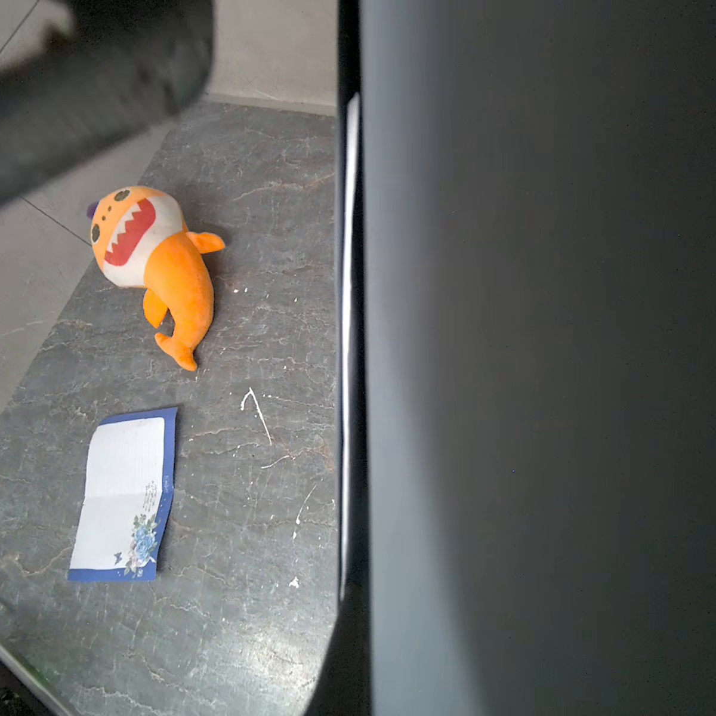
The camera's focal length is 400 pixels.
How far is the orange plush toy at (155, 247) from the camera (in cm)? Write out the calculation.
True size ≈ 17.9 cm
Opposite edges: (114, 193), (211, 320)
Size in the image = √((211 - 114)² + (320 - 193)²) = 160 px
Depth = focal length × true size / size in the image = 400 × 17.9 / 160 = 44.7 cm
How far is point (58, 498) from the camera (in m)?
0.471
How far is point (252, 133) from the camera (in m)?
0.586
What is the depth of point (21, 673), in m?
0.415
